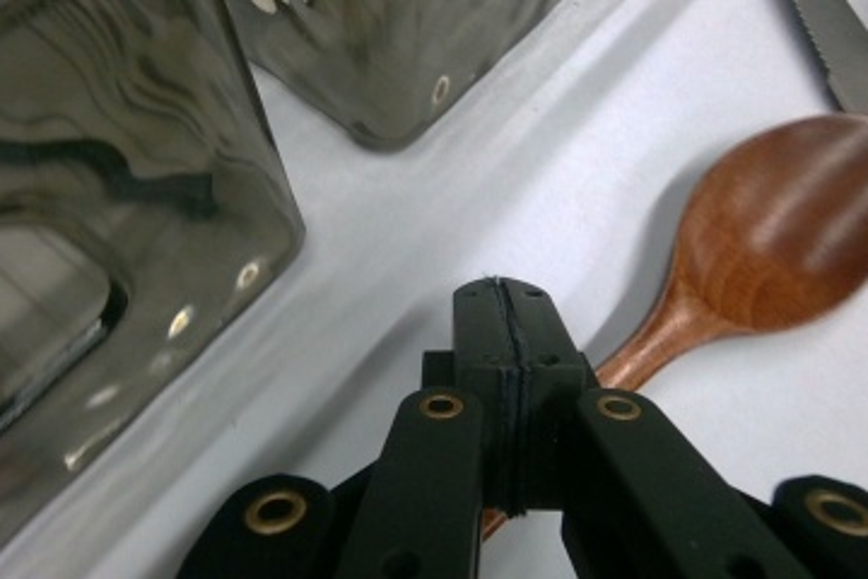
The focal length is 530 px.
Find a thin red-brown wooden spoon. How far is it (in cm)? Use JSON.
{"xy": [801, 203], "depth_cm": 11.9}
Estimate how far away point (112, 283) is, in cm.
7.6
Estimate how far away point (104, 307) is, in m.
0.078
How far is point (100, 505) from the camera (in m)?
0.099
